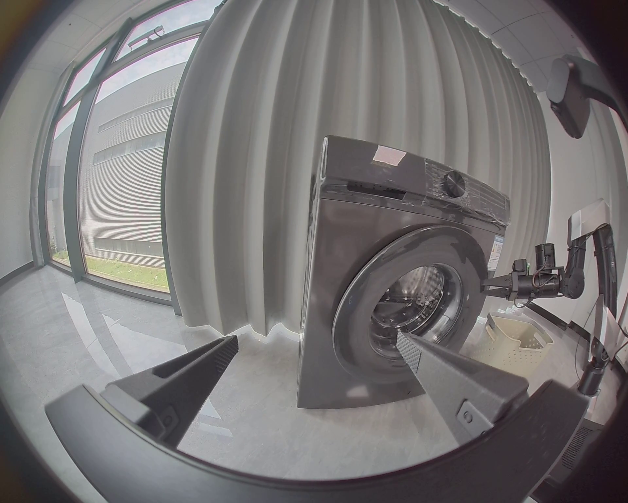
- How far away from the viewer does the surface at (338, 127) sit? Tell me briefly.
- Approximately 640 millimetres.
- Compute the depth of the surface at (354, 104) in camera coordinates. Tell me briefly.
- 609 millimetres.
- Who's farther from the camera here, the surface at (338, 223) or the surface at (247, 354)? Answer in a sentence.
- I'd go with the surface at (247, 354).
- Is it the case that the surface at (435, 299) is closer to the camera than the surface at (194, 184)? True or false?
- true
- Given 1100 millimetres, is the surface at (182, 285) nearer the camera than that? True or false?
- true
